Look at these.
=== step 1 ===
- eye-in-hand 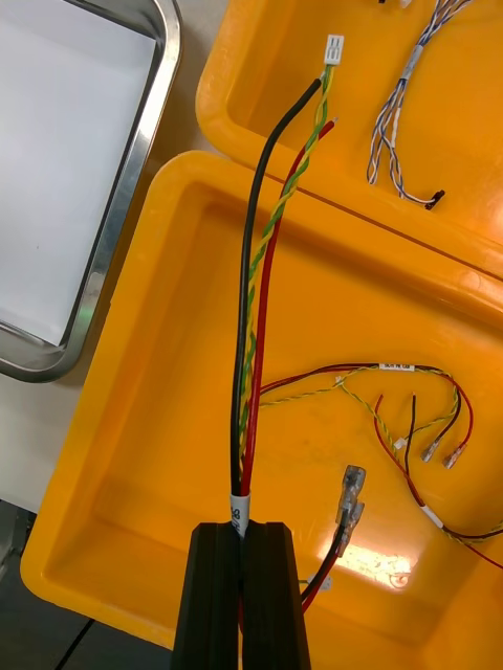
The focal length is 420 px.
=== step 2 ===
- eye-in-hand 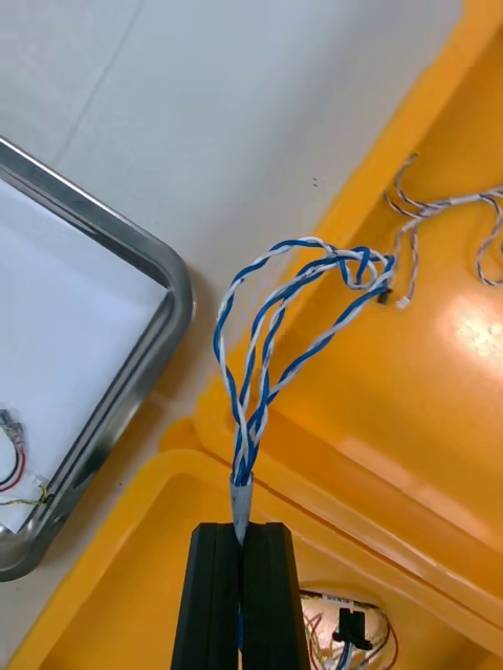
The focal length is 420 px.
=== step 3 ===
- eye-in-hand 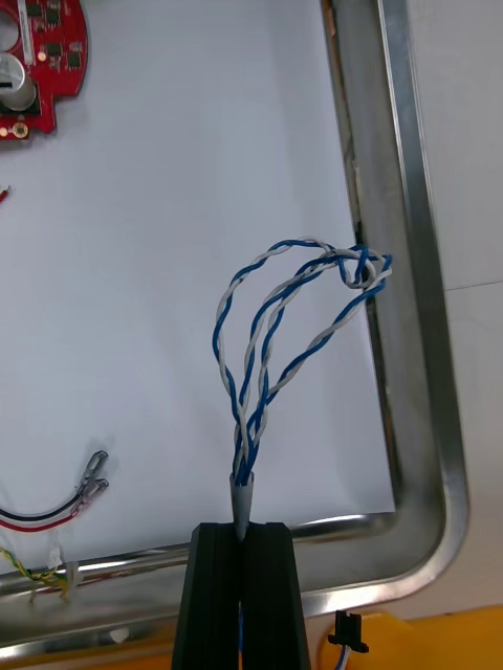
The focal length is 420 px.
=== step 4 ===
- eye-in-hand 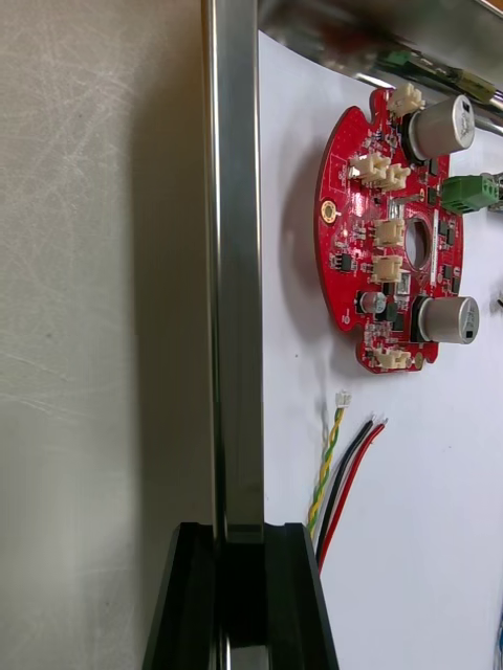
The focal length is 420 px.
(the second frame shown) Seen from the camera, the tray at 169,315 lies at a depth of 255 millimeters.
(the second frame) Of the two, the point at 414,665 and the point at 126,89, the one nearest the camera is the point at 126,89.
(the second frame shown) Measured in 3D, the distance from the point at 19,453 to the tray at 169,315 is 148 millimeters.
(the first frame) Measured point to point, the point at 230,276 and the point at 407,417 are 161 millimeters apart.
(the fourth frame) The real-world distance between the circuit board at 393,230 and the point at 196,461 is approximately 93 millimeters.
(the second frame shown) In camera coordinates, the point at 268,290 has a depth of 268 millimeters.
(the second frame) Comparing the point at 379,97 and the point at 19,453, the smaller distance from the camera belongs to the point at 379,97.
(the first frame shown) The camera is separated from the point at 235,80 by 197 millimeters.
